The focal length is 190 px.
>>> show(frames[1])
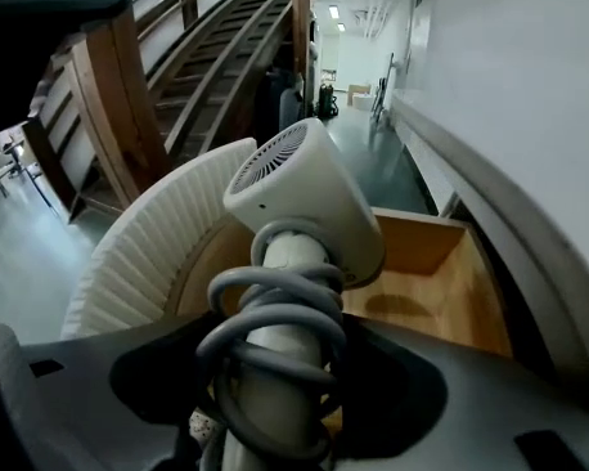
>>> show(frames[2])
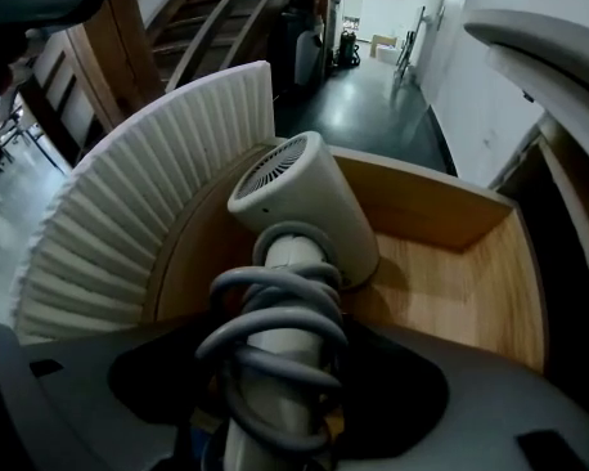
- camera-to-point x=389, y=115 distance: 4.8 feet
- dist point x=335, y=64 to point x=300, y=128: 5.5 feet
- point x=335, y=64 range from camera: 6.5 feet
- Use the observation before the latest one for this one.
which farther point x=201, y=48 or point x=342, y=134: point x=342, y=134
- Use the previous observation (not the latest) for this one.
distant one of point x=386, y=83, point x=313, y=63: point x=386, y=83
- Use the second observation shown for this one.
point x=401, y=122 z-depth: 4.6 feet
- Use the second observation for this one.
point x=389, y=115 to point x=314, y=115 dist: 2.3 feet
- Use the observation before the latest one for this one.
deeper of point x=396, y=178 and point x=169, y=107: point x=396, y=178
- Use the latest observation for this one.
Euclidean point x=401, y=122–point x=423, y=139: 0.9 feet
